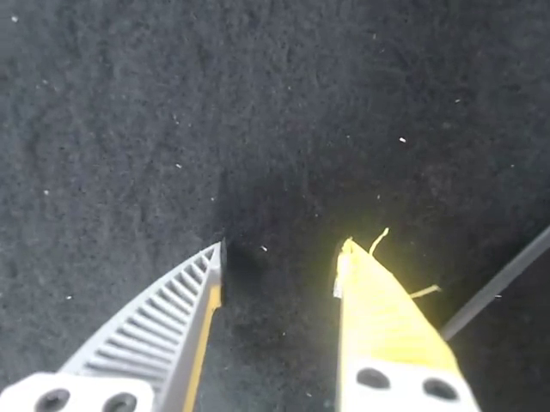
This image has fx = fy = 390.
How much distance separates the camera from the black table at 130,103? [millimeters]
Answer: 117 mm
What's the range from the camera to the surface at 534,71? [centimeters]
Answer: 11.2 cm
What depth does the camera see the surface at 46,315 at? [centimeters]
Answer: 12.9 cm
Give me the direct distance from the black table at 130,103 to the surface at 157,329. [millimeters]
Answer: 67 mm
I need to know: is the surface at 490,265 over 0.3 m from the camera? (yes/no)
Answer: No
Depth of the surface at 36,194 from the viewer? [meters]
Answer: 0.122 m
